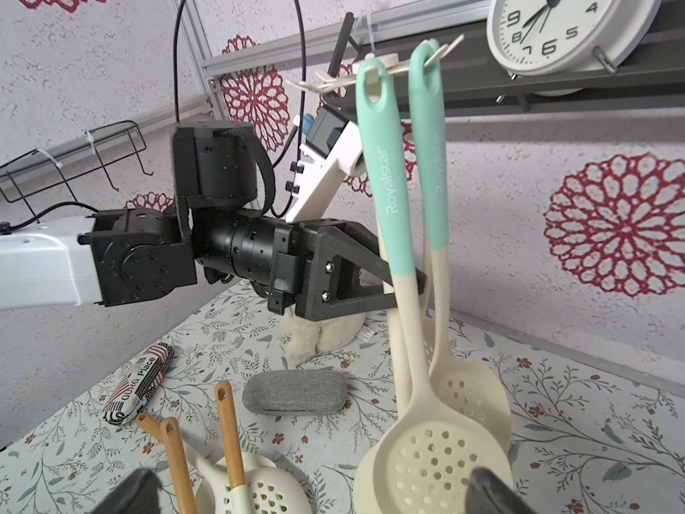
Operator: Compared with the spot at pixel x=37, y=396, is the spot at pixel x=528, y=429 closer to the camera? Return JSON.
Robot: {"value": true}
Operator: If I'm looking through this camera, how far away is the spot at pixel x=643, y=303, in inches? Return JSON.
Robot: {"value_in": 19.4}
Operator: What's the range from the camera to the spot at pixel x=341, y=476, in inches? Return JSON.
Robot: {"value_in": 17.6}
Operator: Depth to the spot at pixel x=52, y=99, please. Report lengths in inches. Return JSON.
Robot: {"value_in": 24.3}
